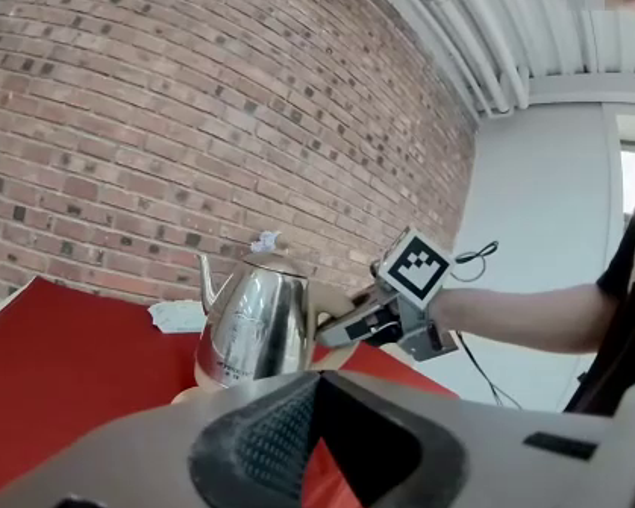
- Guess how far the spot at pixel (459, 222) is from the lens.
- 1618mm
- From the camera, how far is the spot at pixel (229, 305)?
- 265mm
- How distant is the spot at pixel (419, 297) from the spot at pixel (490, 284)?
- 1618mm
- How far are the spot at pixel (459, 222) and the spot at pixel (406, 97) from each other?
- 1027mm
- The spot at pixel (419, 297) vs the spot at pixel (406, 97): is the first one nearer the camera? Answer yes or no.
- Yes
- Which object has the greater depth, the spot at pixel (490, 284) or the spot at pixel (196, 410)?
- The spot at pixel (490, 284)
